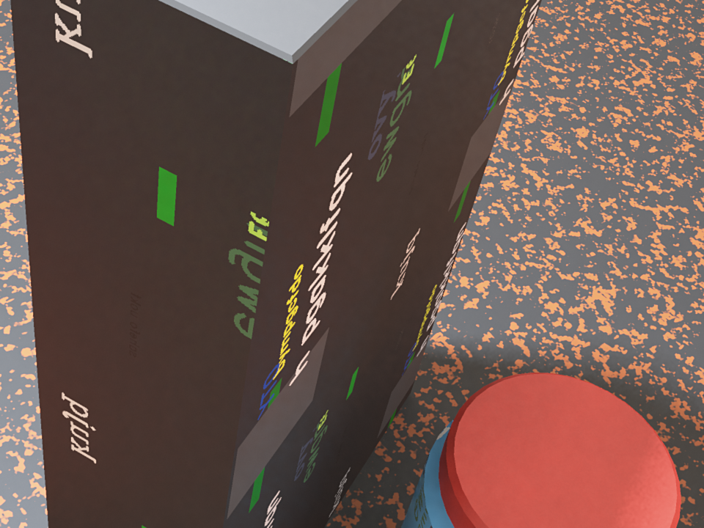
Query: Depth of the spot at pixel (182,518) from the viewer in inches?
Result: 11.9 inches
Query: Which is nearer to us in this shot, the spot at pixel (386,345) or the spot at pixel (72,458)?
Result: the spot at pixel (72,458)
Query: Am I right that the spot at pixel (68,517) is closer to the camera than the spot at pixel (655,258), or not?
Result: yes
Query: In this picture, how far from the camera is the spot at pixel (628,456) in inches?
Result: 14.2 inches
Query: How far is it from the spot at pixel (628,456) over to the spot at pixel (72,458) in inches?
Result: 6.6 inches
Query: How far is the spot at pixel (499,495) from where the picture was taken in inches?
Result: 13.5 inches
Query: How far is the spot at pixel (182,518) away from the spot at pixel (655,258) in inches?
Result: 14.2 inches
